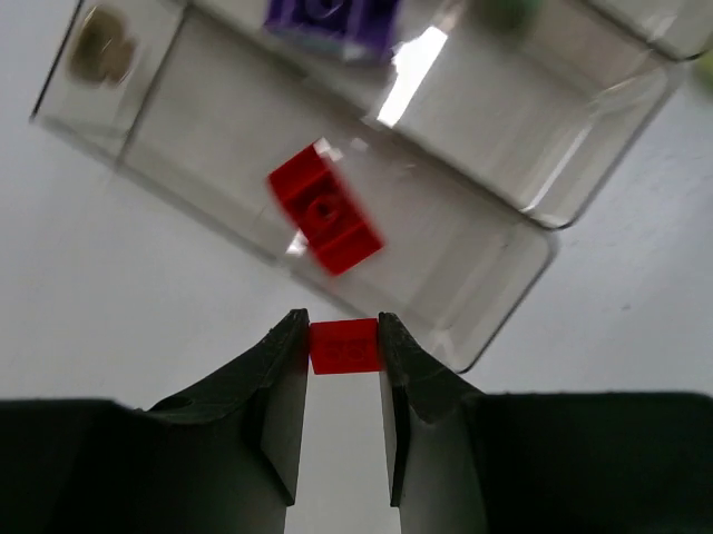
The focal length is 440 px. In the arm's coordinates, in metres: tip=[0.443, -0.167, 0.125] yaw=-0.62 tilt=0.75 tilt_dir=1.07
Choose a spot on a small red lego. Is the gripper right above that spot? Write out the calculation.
Small red lego: at (347, 347)
Where the gripper would land: (342, 320)
Error right in the picture ~ 0.003 m
Error up in the picture ~ -0.005 m
Picture right, in the arm's axes = (cos(yaw), sin(yaw)) = (cos(-0.62), sin(-0.62)) = (0.814, -0.581)
Picture up, in the arm's axes = (-sin(yaw), cos(yaw)) = (0.581, 0.814)
Move = error right * picture right + error up * picture up = 0.003 * (0.814, -0.581) + (-0.005) * (0.581, 0.814) = (0.000, -0.006) m
New position = tip + move = (0.443, -0.167) + (0.000, -0.006) = (0.443, -0.173) m
Length of the move = sqrt(0.000**2 + (-0.006)**2) = 0.006 m
Lined up (within 0.02 m)? 0.006 < 0.02, so yes
